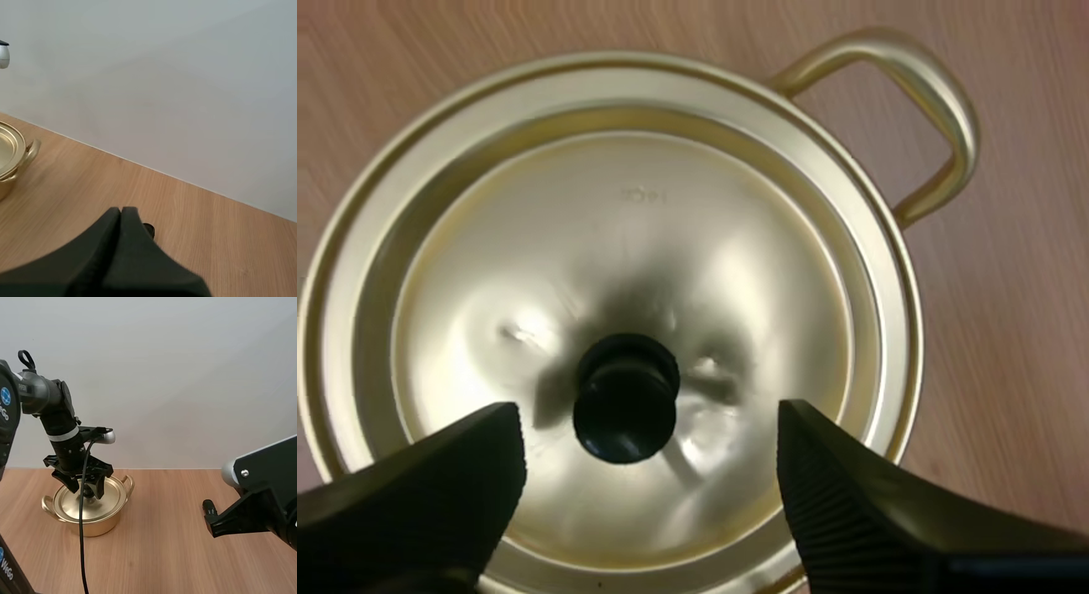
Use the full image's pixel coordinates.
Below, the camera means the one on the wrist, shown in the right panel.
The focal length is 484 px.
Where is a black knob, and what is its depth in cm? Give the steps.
Pixel: (625, 397)
Opposite edges: (576, 394), (675, 405)
Size in pixels = √((675 − 576)² + (405 − 394)²) = 100 px
True size ≈ 2.3 cm
Depth = focal length × true size ÷ size in pixels = 484 × 2.3 ÷ 100 = 11.1 cm
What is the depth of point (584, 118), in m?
0.125
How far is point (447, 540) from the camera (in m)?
0.089
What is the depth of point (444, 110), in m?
0.120
